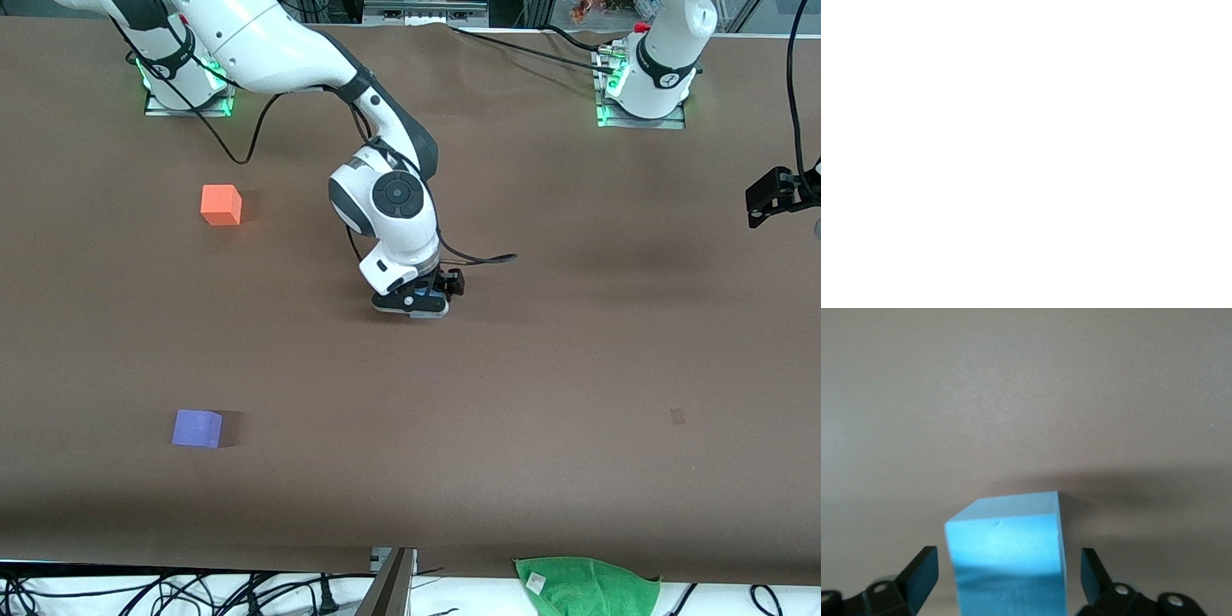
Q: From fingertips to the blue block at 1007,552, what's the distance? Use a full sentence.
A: The separation between the fingertips and the blue block at 1007,552 measures 1.5 inches.
